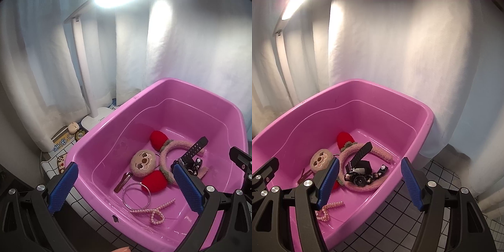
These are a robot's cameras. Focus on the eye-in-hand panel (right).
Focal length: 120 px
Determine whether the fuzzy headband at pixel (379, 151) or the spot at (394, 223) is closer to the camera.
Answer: The spot at (394, 223)
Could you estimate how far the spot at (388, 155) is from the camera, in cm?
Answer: ~32.6 centimetres
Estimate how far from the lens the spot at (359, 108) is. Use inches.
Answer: ~14.0 inches
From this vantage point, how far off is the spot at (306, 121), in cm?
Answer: ~25.0 centimetres
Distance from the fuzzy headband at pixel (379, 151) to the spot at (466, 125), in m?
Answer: ~0.250 metres
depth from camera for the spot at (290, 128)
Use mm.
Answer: ~216 millimetres
